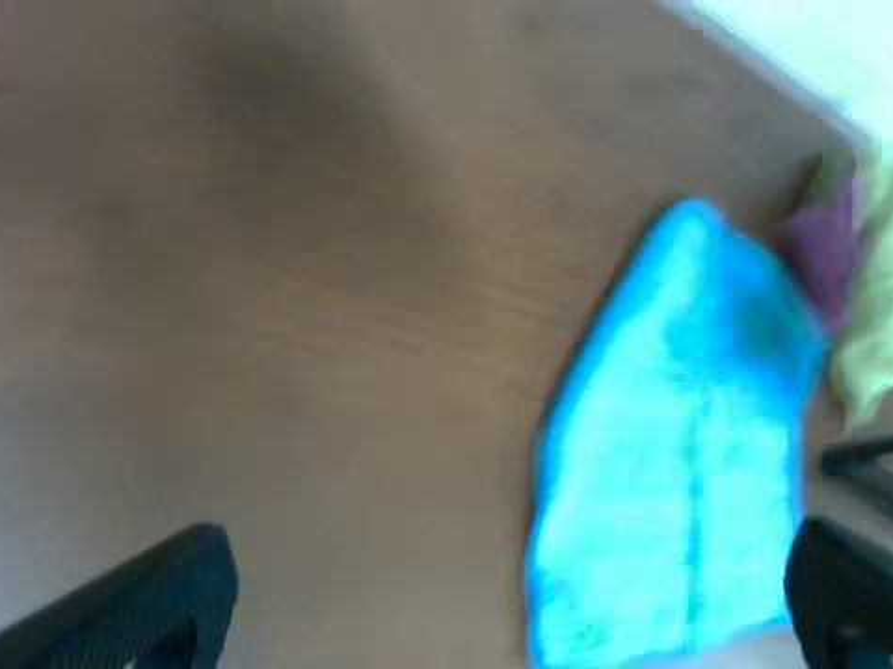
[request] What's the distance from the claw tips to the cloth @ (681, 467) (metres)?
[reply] 0.362 metres.
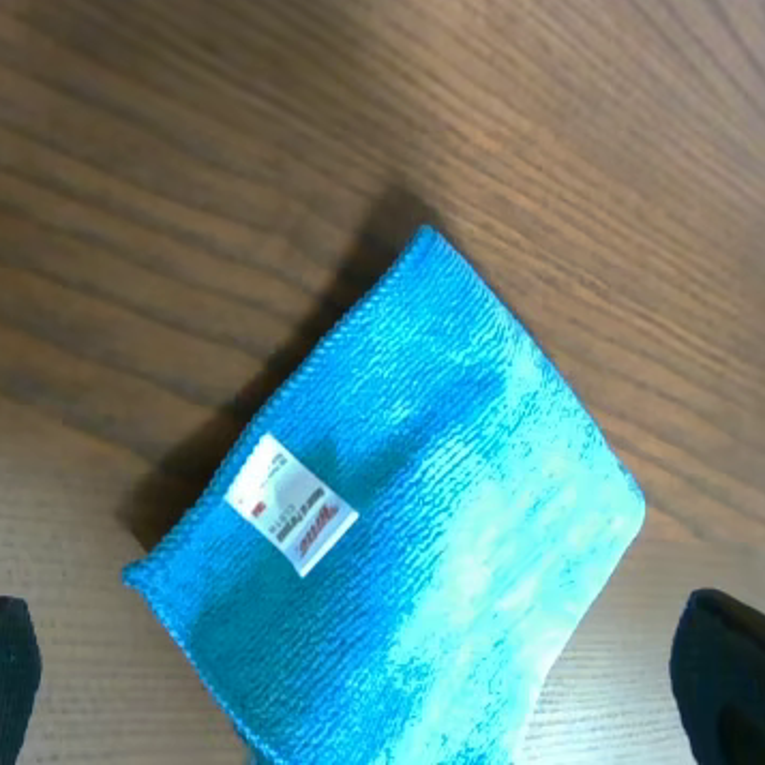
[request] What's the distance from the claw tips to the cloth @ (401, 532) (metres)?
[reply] 0.081 metres.
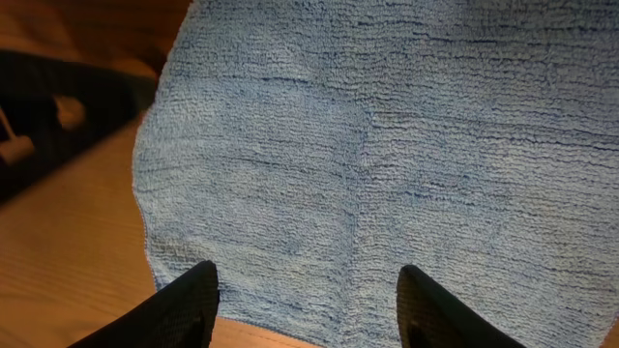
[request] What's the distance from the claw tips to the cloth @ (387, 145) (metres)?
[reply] 0.104 metres.
